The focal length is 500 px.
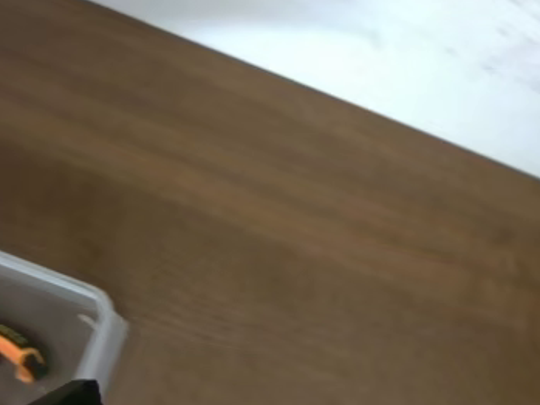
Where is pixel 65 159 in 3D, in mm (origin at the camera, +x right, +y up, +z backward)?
(-169, 35, -451)

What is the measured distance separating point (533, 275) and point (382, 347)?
159mm

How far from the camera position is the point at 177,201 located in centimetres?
44.4

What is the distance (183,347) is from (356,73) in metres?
0.272

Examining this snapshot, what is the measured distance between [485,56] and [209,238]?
0.262 meters

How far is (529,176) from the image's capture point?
18.33 inches

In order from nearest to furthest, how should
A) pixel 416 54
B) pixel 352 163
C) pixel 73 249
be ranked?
1. pixel 416 54
2. pixel 73 249
3. pixel 352 163

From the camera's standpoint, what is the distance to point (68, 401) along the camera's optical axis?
0.088 m

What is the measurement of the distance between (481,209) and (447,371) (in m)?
0.154

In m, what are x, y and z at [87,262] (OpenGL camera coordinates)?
(-0.144, -0.048, -0.424)

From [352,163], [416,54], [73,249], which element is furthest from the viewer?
[352,163]

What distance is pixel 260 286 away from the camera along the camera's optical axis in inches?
16.64

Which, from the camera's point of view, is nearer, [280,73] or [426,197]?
[426,197]

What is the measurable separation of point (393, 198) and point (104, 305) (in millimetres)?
261

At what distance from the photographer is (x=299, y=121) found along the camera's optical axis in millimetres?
474

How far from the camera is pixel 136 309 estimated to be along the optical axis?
0.413 metres

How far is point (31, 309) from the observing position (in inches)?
16.14

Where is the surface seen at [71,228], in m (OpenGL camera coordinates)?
(-0.159, -0.021, -0.432)

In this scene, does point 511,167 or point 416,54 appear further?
point 511,167

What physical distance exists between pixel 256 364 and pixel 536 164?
314 mm

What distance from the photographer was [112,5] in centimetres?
50.0

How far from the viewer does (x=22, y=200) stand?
0.438 metres

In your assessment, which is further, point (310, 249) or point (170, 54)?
point (170, 54)
